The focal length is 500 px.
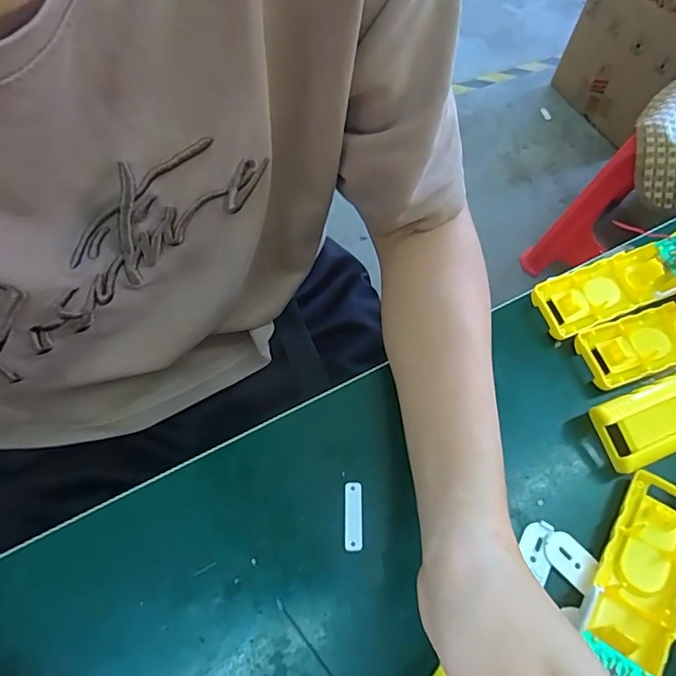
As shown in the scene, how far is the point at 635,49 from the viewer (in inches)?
49.89

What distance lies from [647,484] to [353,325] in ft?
0.838

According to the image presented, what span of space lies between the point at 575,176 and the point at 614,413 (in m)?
1.282

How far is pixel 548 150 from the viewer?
4.898 ft

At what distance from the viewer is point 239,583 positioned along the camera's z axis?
0.284 m

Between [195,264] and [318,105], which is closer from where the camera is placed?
[318,105]

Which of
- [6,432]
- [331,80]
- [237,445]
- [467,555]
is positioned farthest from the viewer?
[6,432]

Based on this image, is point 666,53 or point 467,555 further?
point 666,53

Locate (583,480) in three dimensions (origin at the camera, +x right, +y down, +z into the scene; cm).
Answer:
(16.1, 9.2, 32.2)

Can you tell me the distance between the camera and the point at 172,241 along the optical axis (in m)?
0.284

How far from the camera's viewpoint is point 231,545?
292 mm

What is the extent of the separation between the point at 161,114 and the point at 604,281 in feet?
1.038

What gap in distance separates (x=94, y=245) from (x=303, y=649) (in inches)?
9.44

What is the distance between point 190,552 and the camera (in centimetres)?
29.1

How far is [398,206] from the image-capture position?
0.303 m

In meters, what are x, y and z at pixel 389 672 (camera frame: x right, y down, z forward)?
(0.028, 0.173, 0.269)

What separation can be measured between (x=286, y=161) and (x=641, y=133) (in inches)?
33.75

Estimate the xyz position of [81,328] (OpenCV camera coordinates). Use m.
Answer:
(-0.148, -0.007, 0.297)

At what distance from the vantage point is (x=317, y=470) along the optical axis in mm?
308

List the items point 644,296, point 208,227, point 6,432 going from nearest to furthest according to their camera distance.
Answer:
point 208,227, point 644,296, point 6,432

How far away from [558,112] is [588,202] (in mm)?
755

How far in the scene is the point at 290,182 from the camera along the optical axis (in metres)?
0.301
